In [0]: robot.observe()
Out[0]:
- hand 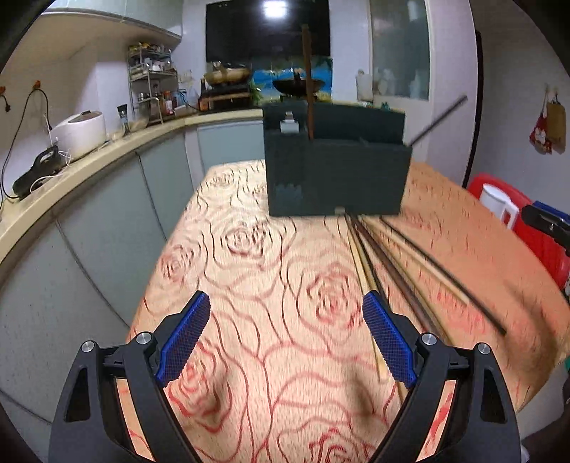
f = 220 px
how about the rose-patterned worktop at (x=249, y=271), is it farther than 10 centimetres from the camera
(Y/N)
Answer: Y
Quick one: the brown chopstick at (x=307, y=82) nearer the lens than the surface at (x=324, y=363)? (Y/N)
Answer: N
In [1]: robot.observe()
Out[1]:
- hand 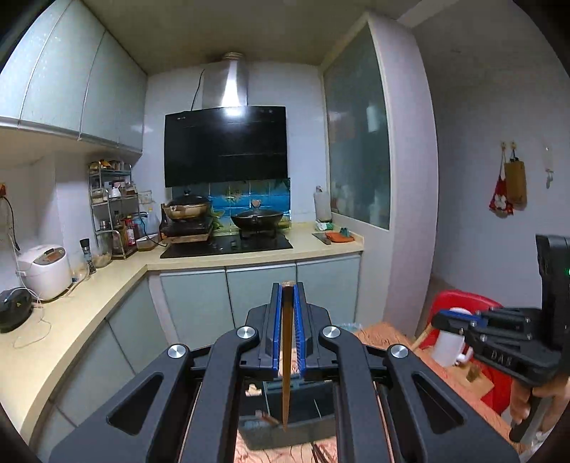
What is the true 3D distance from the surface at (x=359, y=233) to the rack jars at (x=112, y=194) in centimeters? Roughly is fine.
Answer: approx. 148 centimetres
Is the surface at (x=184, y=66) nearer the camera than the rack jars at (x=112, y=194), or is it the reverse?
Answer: the rack jars at (x=112, y=194)
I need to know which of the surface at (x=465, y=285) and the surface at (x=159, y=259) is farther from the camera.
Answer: the surface at (x=465, y=285)
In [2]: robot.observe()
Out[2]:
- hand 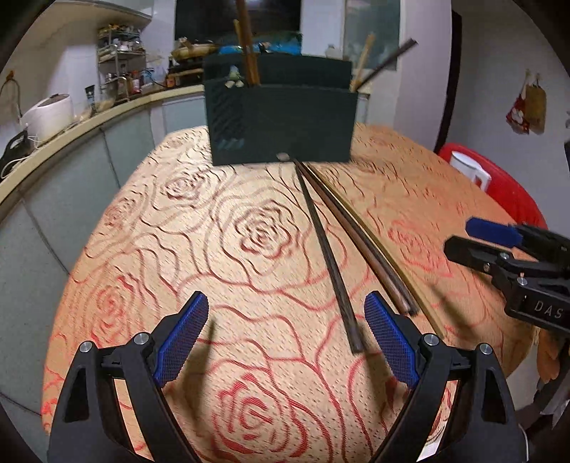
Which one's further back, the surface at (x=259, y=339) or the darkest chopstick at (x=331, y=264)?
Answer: the darkest chopstick at (x=331, y=264)
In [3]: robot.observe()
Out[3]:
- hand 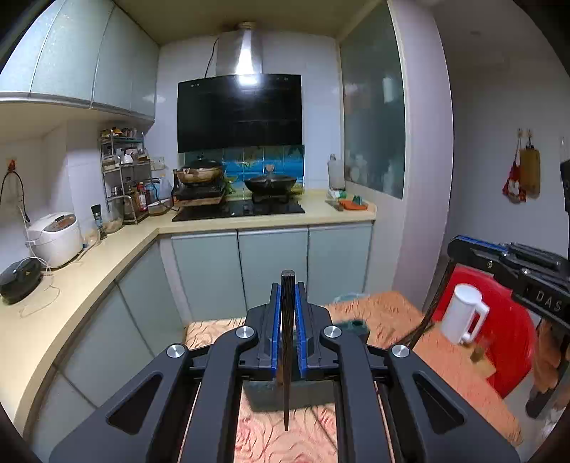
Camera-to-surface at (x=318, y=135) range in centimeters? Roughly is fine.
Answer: approx. 148 centimetres
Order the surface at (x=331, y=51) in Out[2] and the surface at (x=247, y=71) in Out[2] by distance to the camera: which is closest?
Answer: the surface at (x=247, y=71) in Out[2]
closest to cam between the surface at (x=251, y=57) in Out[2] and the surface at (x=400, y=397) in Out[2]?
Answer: the surface at (x=400, y=397) in Out[2]
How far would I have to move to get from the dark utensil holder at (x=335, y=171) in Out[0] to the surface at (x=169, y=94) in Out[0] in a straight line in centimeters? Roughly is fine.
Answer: approx. 147 centimetres
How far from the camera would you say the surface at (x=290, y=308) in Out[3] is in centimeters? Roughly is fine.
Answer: approx. 11 centimetres
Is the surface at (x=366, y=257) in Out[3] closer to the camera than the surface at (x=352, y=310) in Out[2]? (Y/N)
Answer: N
